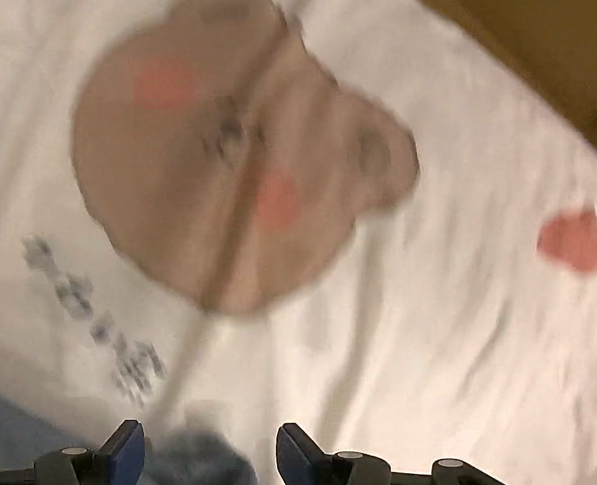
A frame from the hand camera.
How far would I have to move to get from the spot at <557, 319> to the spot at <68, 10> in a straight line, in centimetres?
Roughly 39.1 cm.
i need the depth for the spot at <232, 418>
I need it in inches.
Approximately 8.1 in.
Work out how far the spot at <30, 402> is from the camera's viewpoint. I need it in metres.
Somewhere near 0.184 m.
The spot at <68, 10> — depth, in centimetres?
26.4 cm or so.
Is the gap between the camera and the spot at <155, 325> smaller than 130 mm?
No
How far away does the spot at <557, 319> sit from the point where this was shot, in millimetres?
I'd estimate 282 mm.
